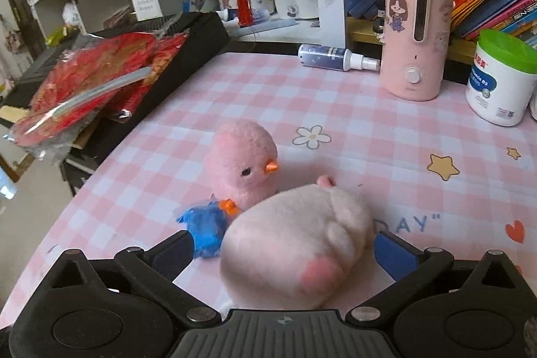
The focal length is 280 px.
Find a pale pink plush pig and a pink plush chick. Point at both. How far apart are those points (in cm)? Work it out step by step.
Pale pink plush pig: pixel (297, 243), depth ≈ 13.2 cm
Pink plush chick: pixel (242, 163), depth ≈ 18.9 cm
Gap across the image ≈ 5.2 cm
Depth gap = 18.9 - 13.2 = 5.7 cm
Total distance = √(gap across the image² + depth gap²) = √(5.2² + 5.7²) = 7.7 cm
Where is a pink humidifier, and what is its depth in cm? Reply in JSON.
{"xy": [415, 33], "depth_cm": 26.2}
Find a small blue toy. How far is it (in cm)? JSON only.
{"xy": [205, 226], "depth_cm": 21.2}
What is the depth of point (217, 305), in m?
0.189
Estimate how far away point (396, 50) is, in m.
0.295
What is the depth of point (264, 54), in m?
0.461
